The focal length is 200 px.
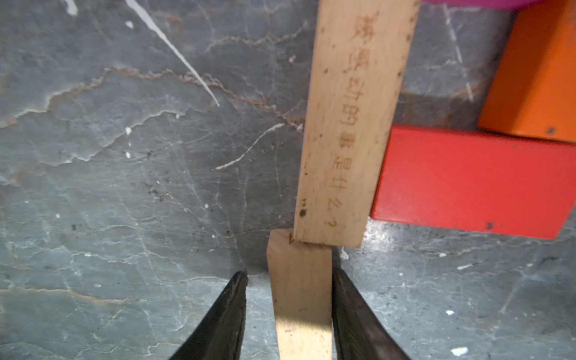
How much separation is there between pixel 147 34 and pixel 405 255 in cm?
12.9

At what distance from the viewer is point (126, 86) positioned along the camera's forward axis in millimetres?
75

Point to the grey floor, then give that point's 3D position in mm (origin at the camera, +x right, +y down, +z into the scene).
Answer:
(124,155), at (-67, -6, 83)

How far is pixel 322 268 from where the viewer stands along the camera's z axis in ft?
0.249

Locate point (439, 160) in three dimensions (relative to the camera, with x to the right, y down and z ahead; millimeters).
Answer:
(46, -3, 60)

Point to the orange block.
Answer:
(536, 71)

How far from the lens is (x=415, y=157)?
6.1cm

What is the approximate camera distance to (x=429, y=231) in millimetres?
85

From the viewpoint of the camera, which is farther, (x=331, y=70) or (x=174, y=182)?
(x=174, y=182)

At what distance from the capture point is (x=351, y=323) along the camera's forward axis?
6.7 cm

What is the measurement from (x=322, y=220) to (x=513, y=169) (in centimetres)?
5.8

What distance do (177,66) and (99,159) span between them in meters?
0.052

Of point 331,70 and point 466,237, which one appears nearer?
point 331,70

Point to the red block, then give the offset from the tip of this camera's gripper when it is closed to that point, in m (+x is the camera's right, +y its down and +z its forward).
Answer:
(468,181), offset (0.055, -0.048, -0.034)

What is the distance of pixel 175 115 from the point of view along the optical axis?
0.252ft

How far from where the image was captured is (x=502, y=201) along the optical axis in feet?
0.206

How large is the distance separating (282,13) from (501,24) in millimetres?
67

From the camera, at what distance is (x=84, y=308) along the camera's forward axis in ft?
0.375

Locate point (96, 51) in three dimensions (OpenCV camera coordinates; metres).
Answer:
(-0.068, -0.040, 0.072)
